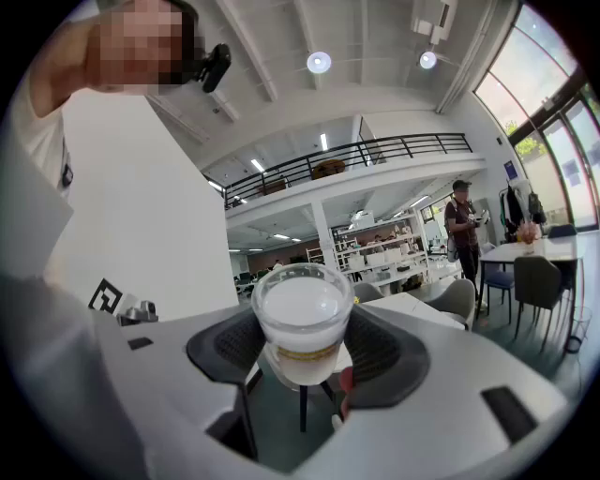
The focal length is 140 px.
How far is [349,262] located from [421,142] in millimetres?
4180

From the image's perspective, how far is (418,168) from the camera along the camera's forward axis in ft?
8.967

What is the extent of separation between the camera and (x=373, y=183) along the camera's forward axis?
289.0cm

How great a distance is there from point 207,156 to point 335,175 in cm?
404.7

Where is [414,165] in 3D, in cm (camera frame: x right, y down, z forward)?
(270.4, -173.6, 270.6)

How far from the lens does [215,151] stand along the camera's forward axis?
3.682 m

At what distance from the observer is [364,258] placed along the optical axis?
2.998m

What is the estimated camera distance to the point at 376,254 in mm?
2811

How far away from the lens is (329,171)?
11.368 feet

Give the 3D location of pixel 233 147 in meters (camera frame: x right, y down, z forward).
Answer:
(-2.098, -2.722, 3.663)

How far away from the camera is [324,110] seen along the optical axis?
329.5 cm

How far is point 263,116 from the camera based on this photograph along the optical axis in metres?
3.375

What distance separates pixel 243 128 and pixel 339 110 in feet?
9.591

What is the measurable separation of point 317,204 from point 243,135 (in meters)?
3.206
